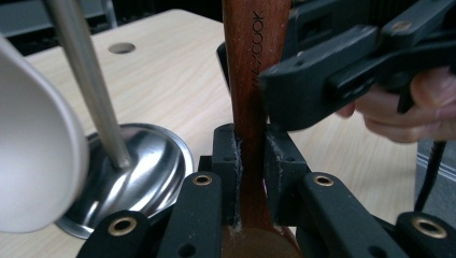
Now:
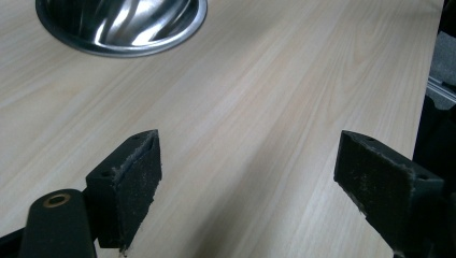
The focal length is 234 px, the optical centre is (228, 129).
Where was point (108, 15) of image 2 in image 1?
[101, 195]
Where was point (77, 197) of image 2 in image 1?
on the gripper
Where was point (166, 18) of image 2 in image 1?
[153, 192]
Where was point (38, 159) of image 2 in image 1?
out of view
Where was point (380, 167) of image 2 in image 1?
on the gripper
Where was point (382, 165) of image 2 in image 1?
on the gripper
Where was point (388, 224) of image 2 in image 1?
on the gripper
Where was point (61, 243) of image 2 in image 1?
on the gripper
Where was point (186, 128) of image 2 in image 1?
out of view
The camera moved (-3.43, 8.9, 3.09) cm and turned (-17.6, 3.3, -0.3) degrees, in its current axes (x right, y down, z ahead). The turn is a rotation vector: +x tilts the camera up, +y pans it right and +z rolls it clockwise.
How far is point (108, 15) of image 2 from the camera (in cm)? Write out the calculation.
In image 1: (101, 195)
Lens distortion: small
With the camera's turn undone = (101, 195) rotated by (17.6, -3.3, 0.3) degrees = (88, 122)
Parallax in y = 122 - 15 = 107 px
Pixels from centre = 122 - 129 = -7 px
Depth = (focal length * move down - pixels from centre * move ahead) / parallax = (234 * 8.9 - (-7) * 3.09) / 107 = (2082.6 - (-21.63)) / 107 = 2104.23 / 107 = 19.7 cm
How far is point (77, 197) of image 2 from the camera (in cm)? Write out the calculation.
In image 1: it moves with the camera, so can't triangulate
Estimated depth ≈ 6.2 cm
